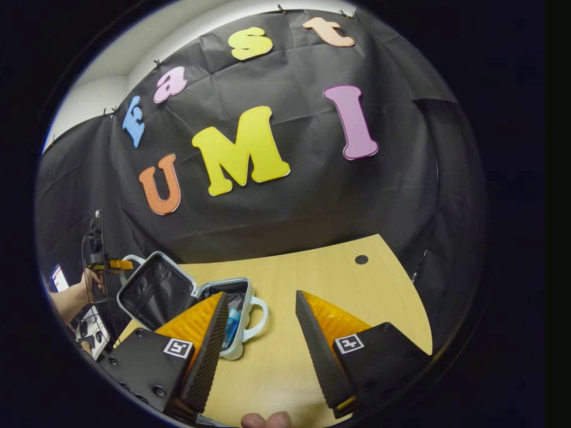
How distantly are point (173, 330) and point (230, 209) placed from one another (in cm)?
73.8

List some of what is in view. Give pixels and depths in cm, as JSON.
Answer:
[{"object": "little pale blue suitcase", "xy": [237, 292], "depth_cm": 63.2}, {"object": "wooden table", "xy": [342, 286], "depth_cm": 59.3}]

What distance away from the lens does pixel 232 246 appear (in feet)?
2.850

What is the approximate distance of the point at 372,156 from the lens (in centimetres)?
67.0

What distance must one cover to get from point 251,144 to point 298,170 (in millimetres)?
204

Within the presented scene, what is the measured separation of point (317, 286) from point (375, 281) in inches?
8.02

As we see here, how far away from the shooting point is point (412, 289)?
475 millimetres

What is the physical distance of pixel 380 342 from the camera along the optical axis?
0.065 m

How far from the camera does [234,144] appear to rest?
2.240 feet

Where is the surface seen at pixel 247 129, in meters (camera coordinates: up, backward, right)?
(0.358, -0.657, -0.129)

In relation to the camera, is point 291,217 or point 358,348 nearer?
point 358,348

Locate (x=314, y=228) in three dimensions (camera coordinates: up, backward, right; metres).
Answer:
(-0.065, -0.804, 0.121)

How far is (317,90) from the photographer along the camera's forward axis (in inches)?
22.83

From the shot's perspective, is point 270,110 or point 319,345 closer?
point 319,345

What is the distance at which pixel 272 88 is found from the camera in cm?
58.8

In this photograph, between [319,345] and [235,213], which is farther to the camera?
[235,213]

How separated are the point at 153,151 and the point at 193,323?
0.926 m

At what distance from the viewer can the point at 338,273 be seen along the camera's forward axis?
66.3cm
